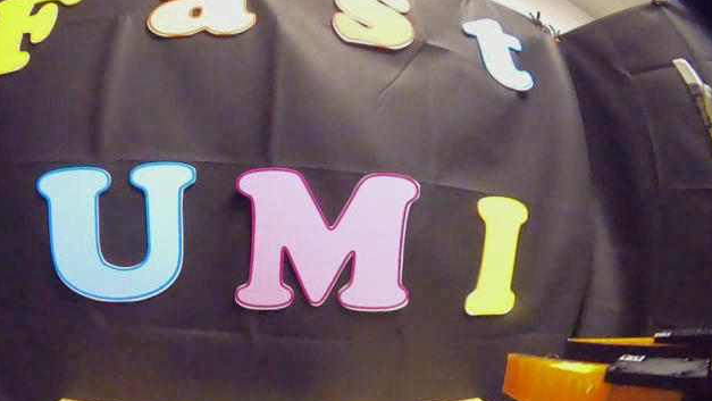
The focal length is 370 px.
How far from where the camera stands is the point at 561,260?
75.9cm

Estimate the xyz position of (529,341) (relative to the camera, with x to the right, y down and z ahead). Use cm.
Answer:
(44.1, 33.8, 74.4)

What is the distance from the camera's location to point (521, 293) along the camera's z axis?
0.726m

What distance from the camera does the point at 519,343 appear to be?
0.737 meters

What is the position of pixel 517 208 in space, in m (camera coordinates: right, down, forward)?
(0.338, 0.002, 0.707)

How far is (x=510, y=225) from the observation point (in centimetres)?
70.2

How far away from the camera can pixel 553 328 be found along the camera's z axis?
0.757m

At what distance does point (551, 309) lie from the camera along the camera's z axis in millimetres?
756

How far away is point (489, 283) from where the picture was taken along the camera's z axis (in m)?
0.691

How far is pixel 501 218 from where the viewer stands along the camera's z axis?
0.693 meters

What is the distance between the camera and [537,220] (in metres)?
0.732
